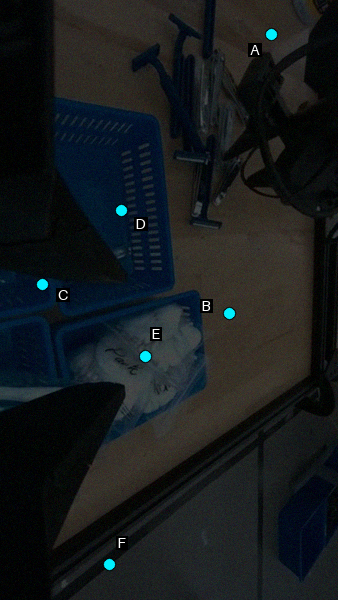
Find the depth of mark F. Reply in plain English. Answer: It's roughly 1.44 meters from the lens.
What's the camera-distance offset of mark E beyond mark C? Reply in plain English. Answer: By about 0.05 meters.
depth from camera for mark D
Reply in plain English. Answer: Its depth is about 0.31 meters.
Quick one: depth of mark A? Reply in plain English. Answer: The camera is 0.43 meters from mark A.
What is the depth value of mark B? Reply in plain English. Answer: Roughly 0.44 meters from the viewpoint.
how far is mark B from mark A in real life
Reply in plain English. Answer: It's about 0.40 meters.
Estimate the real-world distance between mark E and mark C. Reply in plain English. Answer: Estimated: 0.11 meters.
